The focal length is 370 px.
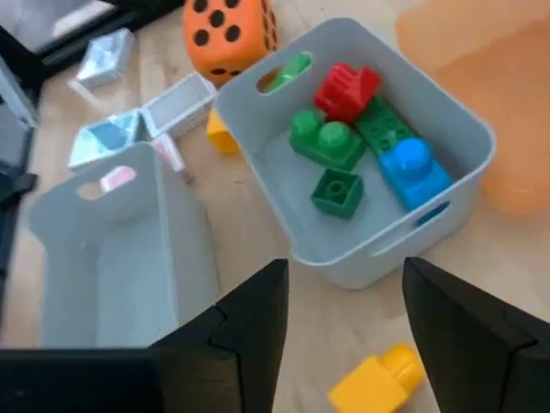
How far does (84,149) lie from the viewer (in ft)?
1.537

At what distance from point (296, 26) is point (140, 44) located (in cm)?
26.7

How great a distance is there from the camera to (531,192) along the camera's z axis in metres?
0.252

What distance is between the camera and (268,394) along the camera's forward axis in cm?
7.9

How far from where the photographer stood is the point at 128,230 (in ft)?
1.288

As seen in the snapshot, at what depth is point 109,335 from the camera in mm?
336

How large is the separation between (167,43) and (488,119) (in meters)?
0.457

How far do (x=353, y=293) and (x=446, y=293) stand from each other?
0.202m

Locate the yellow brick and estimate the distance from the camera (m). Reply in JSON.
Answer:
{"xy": [376, 379], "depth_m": 0.210}

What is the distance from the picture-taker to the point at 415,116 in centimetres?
27.7

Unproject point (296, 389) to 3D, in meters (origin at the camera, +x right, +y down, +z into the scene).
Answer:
(0.015, 0.127, 0.255)

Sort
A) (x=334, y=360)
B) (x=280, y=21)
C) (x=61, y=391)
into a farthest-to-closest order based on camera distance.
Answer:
(x=280, y=21), (x=334, y=360), (x=61, y=391)

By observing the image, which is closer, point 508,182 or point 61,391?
point 61,391

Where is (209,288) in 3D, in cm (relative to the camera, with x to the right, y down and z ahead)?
(-5.1, 6.4, 29.4)

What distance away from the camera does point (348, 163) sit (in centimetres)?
31.2

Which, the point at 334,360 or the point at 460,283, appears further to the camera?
the point at 334,360

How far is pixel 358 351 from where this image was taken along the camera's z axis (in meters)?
0.250

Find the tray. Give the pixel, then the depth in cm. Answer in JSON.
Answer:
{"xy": [452, 126], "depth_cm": 23.5}

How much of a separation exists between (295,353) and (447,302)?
21.3 centimetres
